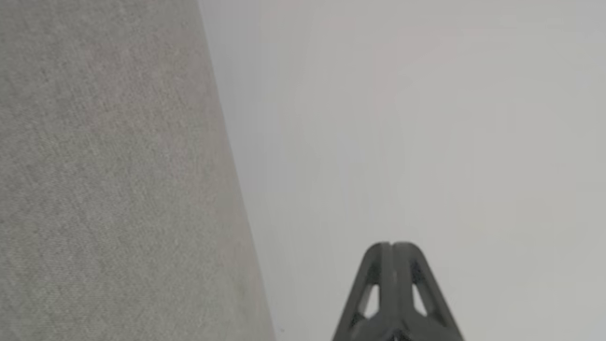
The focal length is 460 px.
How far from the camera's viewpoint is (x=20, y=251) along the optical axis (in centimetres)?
20.0

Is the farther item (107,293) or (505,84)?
(505,84)

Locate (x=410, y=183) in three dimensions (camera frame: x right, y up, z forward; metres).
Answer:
(0.141, -0.018, 0.596)

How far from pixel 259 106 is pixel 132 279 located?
1.191 ft

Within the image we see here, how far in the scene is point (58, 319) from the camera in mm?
214

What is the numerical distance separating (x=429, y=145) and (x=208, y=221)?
12.41 inches

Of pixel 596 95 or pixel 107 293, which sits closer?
pixel 107 293

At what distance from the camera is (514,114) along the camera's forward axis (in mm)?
521

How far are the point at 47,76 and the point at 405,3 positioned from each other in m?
0.383

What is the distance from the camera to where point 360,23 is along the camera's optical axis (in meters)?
0.521

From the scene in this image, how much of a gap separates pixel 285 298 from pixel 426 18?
485 mm

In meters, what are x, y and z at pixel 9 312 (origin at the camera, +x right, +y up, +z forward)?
(-0.110, -0.054, 0.194)

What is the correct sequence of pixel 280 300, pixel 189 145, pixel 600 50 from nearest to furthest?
pixel 189 145, pixel 600 50, pixel 280 300

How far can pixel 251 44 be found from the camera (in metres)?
0.567

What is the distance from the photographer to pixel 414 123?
55.8 cm

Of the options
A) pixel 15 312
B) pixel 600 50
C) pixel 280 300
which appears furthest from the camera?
pixel 280 300

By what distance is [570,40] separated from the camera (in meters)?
0.468

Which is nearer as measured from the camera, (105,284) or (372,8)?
(105,284)

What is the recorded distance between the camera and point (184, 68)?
34.0cm

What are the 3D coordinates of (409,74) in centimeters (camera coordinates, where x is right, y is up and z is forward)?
(12.4, 11.3, 53.1)

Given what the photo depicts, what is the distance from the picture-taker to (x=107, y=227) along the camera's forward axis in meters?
0.249

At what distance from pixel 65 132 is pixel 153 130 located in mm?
70

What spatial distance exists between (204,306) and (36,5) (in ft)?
0.695
